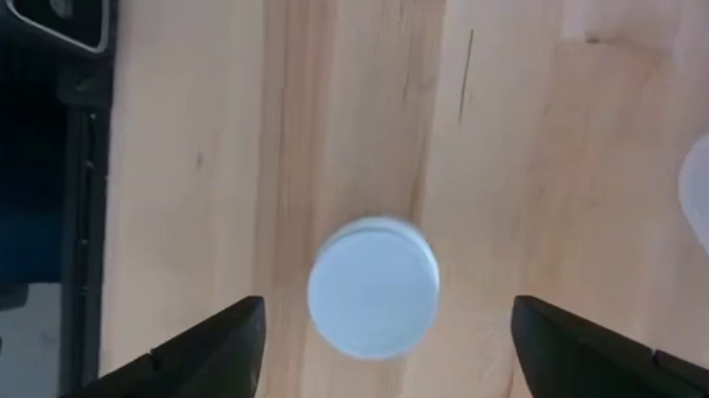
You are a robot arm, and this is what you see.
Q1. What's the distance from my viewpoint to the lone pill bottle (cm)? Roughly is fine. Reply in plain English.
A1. The camera depth at the lone pill bottle is 12 cm.

